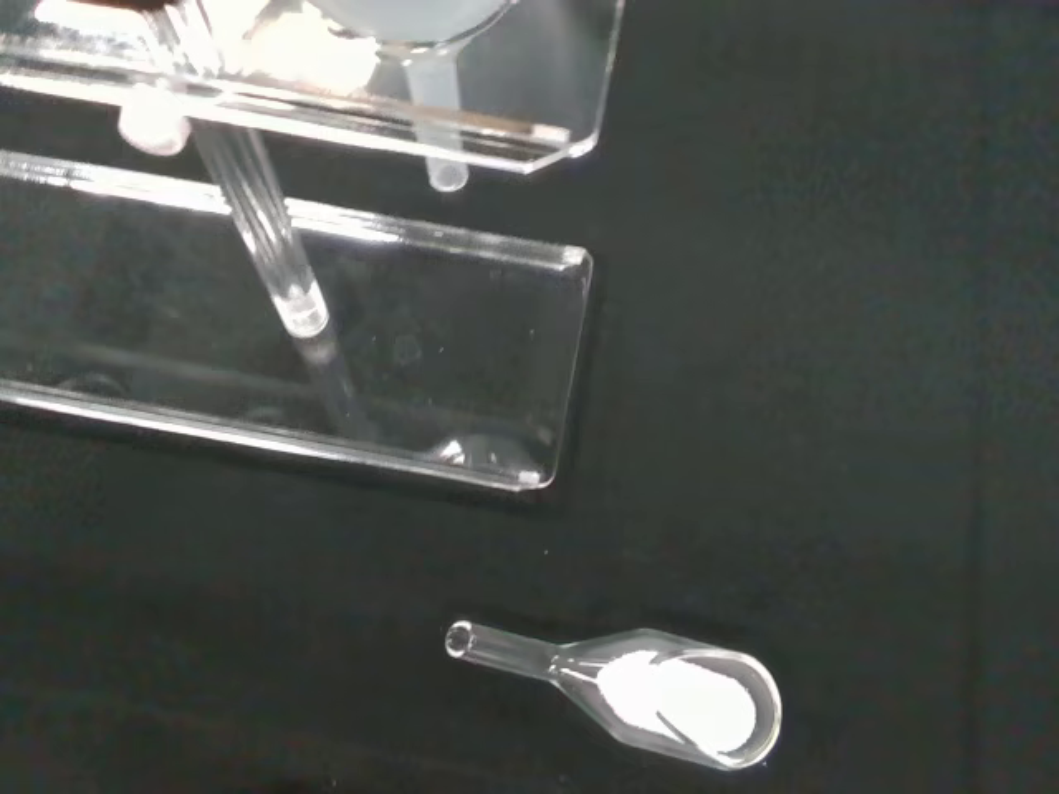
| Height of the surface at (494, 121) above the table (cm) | 18.3 |
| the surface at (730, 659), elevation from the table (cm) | 1.7 |
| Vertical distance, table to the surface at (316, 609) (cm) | 0.0 |
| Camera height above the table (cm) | 33.8 |
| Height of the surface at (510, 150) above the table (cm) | 18.1 |
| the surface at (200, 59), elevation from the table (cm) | 18.1 |
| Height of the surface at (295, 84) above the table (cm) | 18.1 |
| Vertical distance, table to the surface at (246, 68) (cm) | 18.1 |
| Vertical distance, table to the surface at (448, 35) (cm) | 18.8 |
